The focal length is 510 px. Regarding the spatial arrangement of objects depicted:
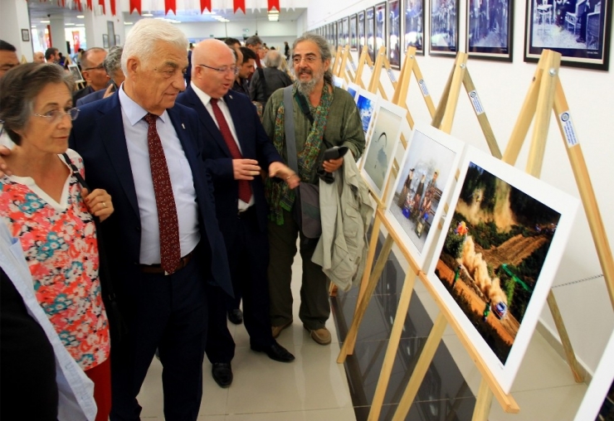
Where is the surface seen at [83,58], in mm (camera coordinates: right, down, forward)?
(-1692, -1152, 3895)

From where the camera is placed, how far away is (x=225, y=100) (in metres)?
2.58

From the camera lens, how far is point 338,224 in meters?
2.79

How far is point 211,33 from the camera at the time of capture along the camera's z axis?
1217 inches

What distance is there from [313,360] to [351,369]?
234mm

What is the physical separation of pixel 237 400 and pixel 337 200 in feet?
3.84

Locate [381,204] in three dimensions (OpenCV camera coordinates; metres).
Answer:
(0.39, -0.03, 2.74)

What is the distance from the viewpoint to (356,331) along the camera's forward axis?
2.95 m

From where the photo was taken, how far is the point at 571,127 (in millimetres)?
1683

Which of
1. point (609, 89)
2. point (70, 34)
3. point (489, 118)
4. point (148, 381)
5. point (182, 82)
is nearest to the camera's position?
point (182, 82)

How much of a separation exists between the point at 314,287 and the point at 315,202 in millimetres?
624

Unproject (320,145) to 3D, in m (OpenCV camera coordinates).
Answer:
(0.07, -0.35, 2.79)

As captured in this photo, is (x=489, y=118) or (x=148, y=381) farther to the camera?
(x=489, y=118)

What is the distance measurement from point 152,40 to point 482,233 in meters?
1.27

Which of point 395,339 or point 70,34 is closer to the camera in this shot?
point 395,339

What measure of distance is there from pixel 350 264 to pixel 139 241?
130 cm

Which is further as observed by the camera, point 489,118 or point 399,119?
point 489,118

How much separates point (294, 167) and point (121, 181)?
1203 millimetres

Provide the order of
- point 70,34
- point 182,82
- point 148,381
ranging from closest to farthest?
1. point 182,82
2. point 148,381
3. point 70,34

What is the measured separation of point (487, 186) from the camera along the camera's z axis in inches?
63.4

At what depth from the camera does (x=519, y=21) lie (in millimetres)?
3180

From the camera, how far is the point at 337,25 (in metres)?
12.1

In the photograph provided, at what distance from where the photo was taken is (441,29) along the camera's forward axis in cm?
461
